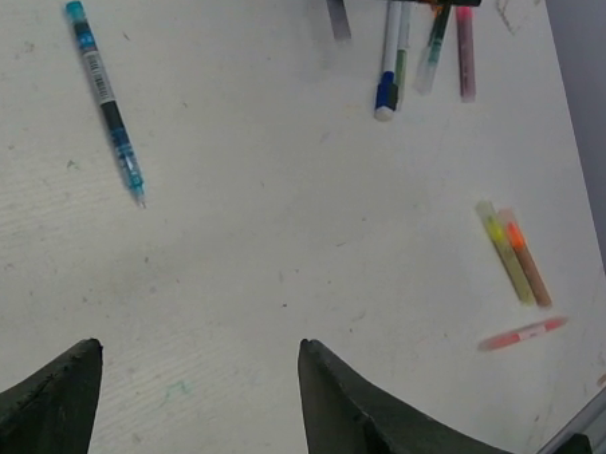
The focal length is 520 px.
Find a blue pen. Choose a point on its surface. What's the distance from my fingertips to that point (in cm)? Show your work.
Where the fingertips would meet: pixel (202, 343), depth ≈ 14.8 cm
Blue pen: pixel (75, 11), depth ≈ 29.5 cm
Ahead = object depth - fingertip depth = 29.5 - 14.8 = 14.7 cm
Right of the fingertips ≈ -8.0 cm
Down from the fingertips ≈ -16.5 cm
Straight-line distance = √(ahead² + right² + down²) = √(14.7² + (-8.0)² + (-16.5)²) = 23.5 cm
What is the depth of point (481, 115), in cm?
50.4
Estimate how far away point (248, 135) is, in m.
0.36
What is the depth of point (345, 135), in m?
0.41
